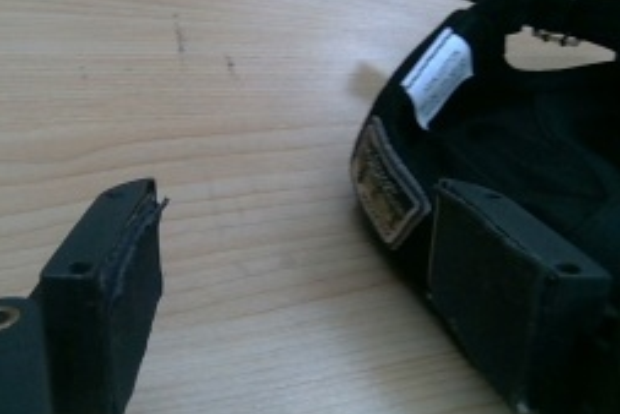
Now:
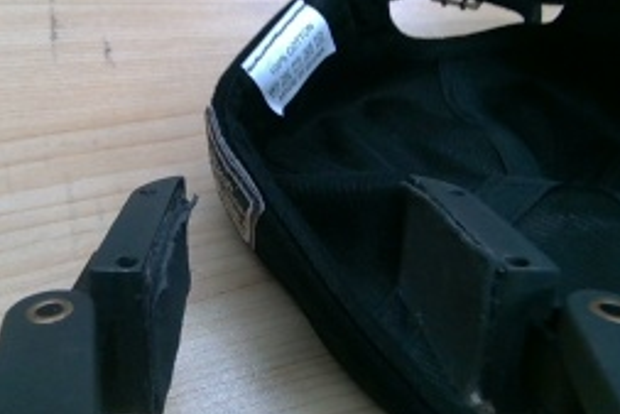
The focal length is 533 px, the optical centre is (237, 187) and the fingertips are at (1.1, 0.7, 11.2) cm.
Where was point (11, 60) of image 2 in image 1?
[145, 67]
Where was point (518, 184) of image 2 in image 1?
out of view
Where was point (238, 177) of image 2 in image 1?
[404, 181]
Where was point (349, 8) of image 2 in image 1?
[483, 38]
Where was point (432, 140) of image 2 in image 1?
[531, 163]
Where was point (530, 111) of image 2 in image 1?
out of view
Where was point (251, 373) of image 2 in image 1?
[383, 365]
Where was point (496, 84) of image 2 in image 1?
[587, 116]
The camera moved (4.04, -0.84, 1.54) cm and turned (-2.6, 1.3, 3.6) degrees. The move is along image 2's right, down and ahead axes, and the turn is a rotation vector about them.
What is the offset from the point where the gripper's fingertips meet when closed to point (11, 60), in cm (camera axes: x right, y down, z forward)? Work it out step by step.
In image 1: (145, 67)
Lens distortion: small
Without the rotation = (145, 67) rotated by (2.6, -1.3, -3.6) degrees = (123, 47)
Parallax in x = 123 − 11 = 112 px
Pixels from centre = 123 − 237 = -114 px
Depth = (focal length × move right − pixels from centre × move ahead) / parallax = (533 × 4.04 − (-114) × 1.54) / 112 = (2153.32 − (-175.56)) / 112 = 2328.88 / 112 = 20.8 cm
Right of the camera = (x − centre x) × depth / focal length = (11 − 237) × 20.8 / 533 = -8.8 cm
Down from the camera = (y − centre y) × depth / focal length = (60 − 187) × 20.8 / 533 = -5.0 cm
Offset = (right, down, depth) − fingertips = (-8.8, -5.0, 20.8) − (1.1, 0.7, 11.2) = (-9.9, -5.7, 9.6) cm
Between the fingers? no
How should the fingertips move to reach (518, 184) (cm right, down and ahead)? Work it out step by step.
In image 1: out of view, so can't triangulate
Estimated depth ≈ 14.6 cm
Right of the camera = (x − centre x) × depth / focal length = (518 − 237) × 14.6 / 533 = 7.7 cm
Down from the camera = (y − centre y) × depth / focal length = (184 − 187) × 14.6 / 533 = -0.1 cm
Offset = (right, down, depth) − fingertips = (7.7, -0.1, 14.6) − (1.1, 0.7, 11.2) = (6.6, -0.8, 3.4) cm
Between the fingers? no
